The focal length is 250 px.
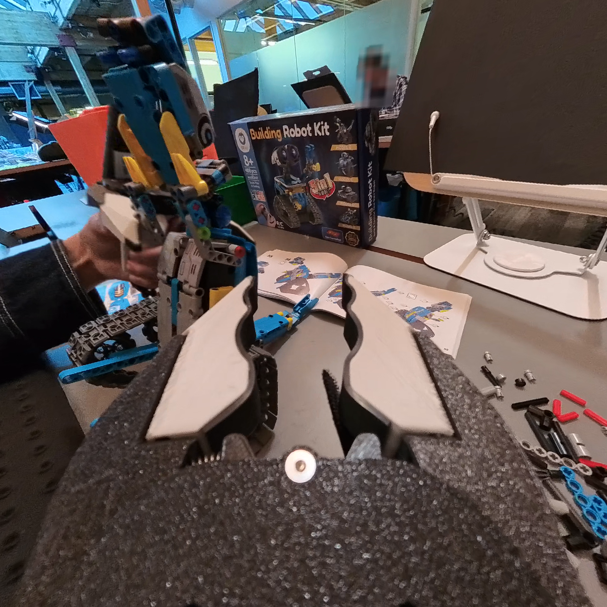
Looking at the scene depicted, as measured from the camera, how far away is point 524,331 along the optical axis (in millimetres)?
287

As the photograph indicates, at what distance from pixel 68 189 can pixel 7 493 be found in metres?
3.83

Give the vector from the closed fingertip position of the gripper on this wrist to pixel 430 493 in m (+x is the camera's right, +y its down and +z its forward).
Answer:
(0.024, 0.051, -0.105)

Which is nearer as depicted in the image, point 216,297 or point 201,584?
point 201,584

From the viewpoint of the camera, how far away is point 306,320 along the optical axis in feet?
1.13

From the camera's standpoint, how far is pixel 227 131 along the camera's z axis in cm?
131.1

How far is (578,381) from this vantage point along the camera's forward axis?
0.23 meters

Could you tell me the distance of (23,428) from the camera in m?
0.23

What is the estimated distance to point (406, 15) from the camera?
2.89 metres

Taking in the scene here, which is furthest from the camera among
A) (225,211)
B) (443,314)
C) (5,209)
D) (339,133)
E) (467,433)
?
(5,209)

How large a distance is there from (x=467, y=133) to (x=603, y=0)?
12.4cm

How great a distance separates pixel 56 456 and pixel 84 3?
24.919ft

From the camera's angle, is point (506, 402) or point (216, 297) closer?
point (216, 297)

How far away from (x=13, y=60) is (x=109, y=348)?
23.786ft

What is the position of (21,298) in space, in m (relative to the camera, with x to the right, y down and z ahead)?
(-0.294, -0.005, 0.266)

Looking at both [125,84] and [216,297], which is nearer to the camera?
[125,84]

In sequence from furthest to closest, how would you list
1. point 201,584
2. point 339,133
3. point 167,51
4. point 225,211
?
point 339,133
point 225,211
point 167,51
point 201,584

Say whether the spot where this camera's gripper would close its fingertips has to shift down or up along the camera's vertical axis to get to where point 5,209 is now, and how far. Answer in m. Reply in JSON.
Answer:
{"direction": "up", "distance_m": 0.446}

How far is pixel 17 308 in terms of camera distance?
0.27 metres

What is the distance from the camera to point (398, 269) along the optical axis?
1.392ft

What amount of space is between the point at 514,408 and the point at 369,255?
1.045ft

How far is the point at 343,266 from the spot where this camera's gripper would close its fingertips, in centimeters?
28.7

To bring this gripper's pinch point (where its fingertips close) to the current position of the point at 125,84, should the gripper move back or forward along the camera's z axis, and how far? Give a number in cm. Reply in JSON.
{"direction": "back", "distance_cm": 2.4}

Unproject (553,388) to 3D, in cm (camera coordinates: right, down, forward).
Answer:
(22.6, 7.7, 23.0)

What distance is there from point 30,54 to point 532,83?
743.9 centimetres

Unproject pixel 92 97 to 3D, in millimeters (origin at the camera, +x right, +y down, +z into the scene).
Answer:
(-4101, -4003, 4942)

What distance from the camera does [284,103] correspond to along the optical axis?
14.475ft
